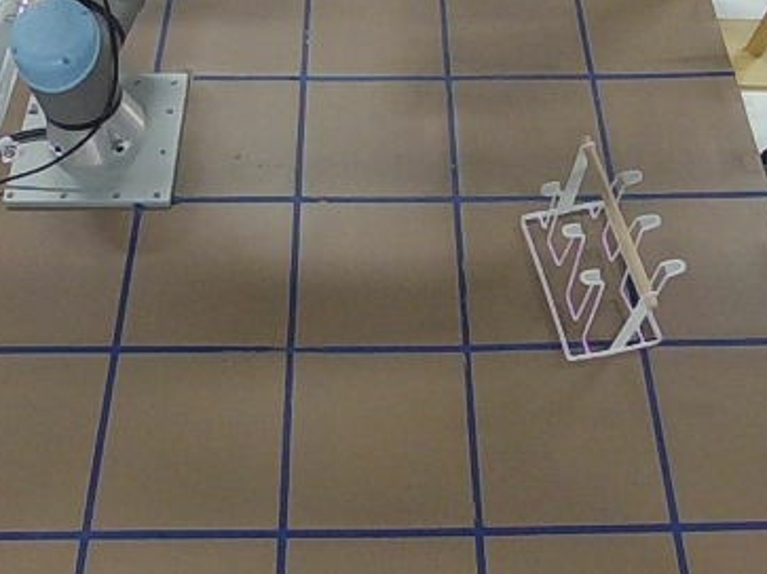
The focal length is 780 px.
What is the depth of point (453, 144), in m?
1.231
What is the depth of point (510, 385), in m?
1.034
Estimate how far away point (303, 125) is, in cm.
125.5
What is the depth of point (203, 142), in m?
1.236
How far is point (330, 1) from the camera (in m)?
1.389
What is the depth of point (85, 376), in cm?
104.4
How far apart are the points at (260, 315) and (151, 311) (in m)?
0.154
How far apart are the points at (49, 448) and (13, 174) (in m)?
0.435
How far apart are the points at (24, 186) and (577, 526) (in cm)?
91.5
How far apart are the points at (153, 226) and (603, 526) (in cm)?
74.0
